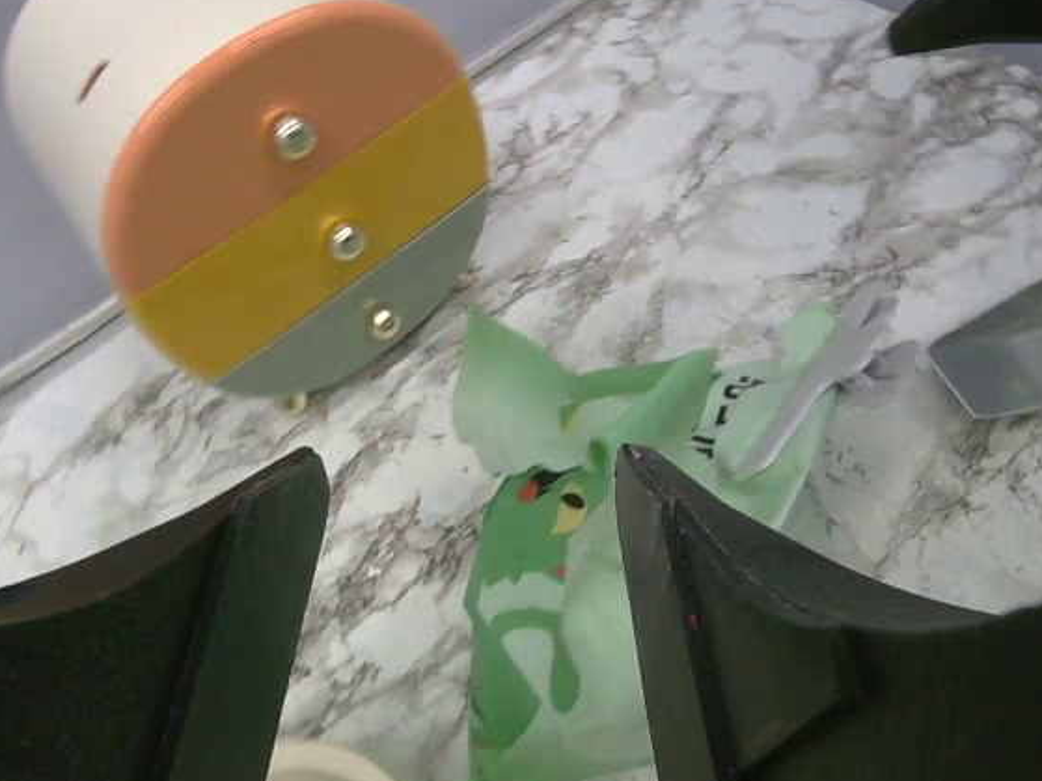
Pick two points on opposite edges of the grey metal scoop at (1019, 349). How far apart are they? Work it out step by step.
Real size ≈ 6.9 cm
Edge pixels: (1007, 301), (1036, 411)
Size in pixels = sqrt((1036 - 1007)^2 + (411 - 301)^2) = 114 px
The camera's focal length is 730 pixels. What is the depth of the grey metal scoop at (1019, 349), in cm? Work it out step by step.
Distance from the camera = focal length * real size / size in pixels = 730 * 6.9 / 114 = 44.2 cm
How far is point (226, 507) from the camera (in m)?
0.106
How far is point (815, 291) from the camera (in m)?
0.509
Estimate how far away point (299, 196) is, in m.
0.384
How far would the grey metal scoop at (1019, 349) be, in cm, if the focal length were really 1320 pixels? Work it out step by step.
Distance from the camera = focal length * real size / size in pixels = 1320 * 6.9 / 114 = 79.9 cm
